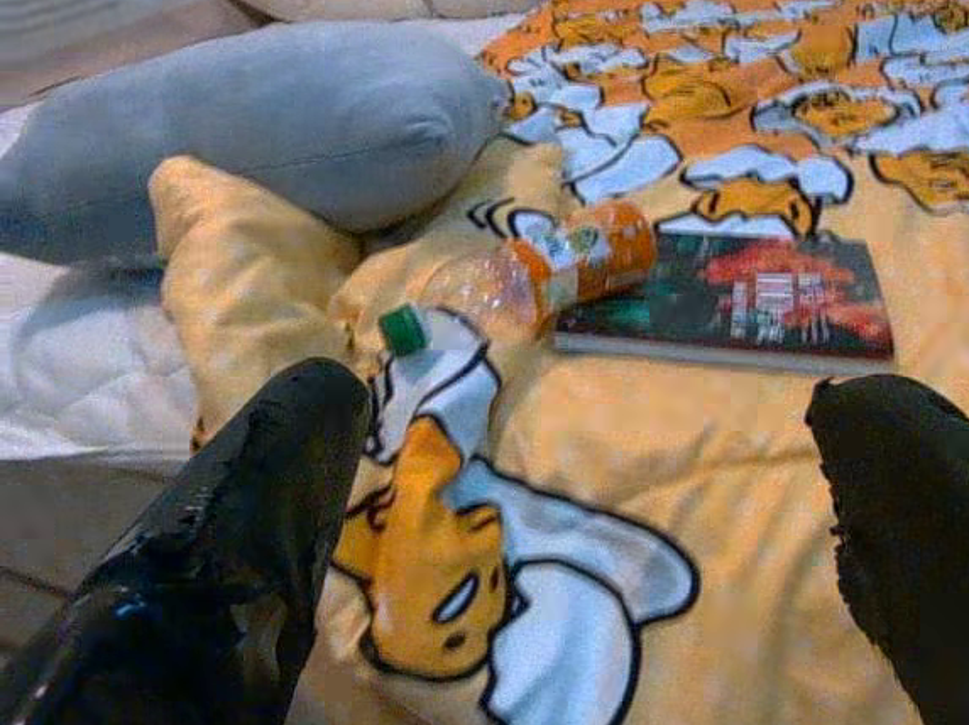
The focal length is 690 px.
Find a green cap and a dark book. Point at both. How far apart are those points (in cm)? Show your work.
Green cap: pixel (399, 325), depth ~ 39.9 cm
Dark book: pixel (795, 306), depth ~ 42.8 cm
Difference across the image ~ 24.2 cm
Depth difference = 42.8 - 39.9 = 2.9 cm
Straight-line distance = sqrt(difference across the image**2 + depth difference**2) = sqrt(24.2**2 + 2.9**2) = 24.4 cm
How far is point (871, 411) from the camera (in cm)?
8.8
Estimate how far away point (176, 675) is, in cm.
5.7
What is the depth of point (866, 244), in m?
0.48
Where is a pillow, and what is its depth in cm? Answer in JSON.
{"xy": [359, 120], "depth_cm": 44.6}
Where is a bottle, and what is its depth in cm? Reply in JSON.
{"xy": [509, 289], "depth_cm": 44.3}
